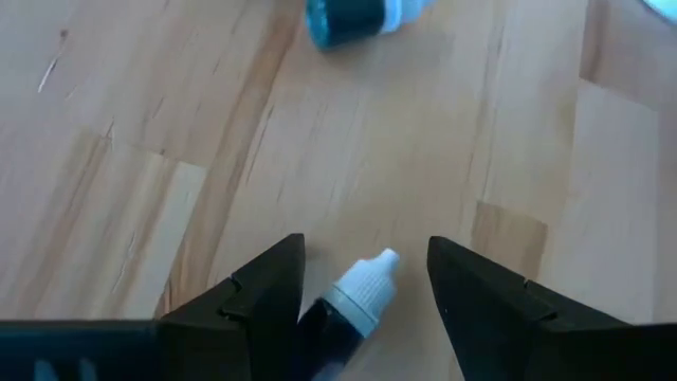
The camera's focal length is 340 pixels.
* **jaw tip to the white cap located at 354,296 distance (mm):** 15
